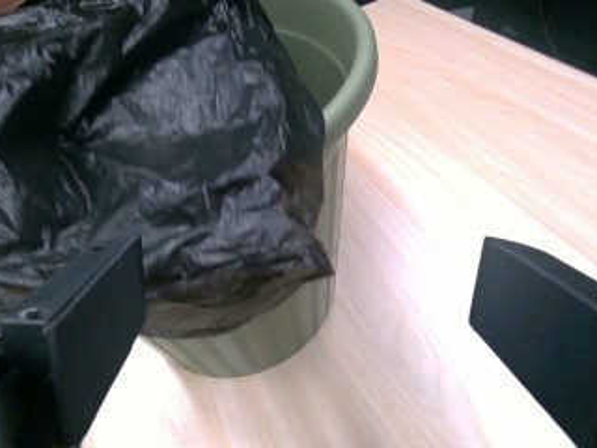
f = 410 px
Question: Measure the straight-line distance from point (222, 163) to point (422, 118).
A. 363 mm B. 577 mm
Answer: A

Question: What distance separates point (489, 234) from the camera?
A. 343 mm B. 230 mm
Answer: A

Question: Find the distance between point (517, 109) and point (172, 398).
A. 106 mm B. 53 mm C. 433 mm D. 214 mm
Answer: C

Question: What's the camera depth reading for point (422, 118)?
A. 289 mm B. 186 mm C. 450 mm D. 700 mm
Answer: C

